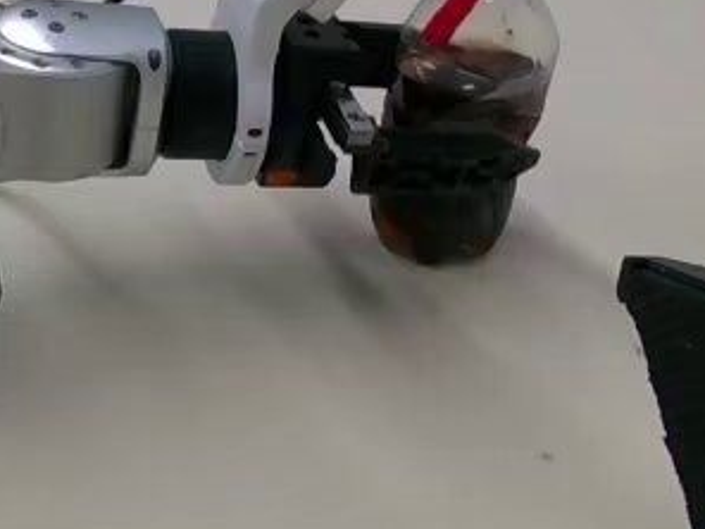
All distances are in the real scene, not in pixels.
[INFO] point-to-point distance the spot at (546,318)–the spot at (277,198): 5 inches
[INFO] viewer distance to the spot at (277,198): 16 inches
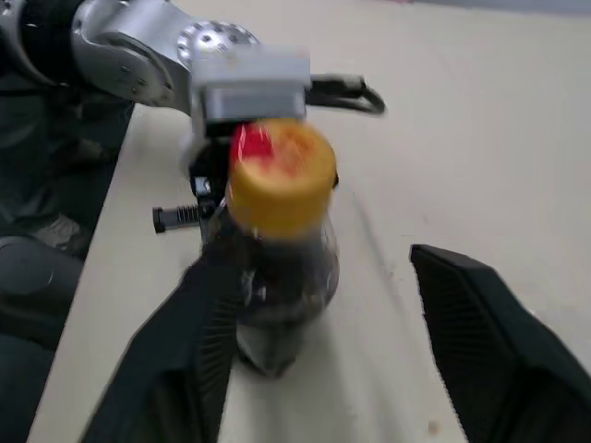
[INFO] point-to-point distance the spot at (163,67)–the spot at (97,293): 6 inches
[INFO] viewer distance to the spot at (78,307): 9 inches
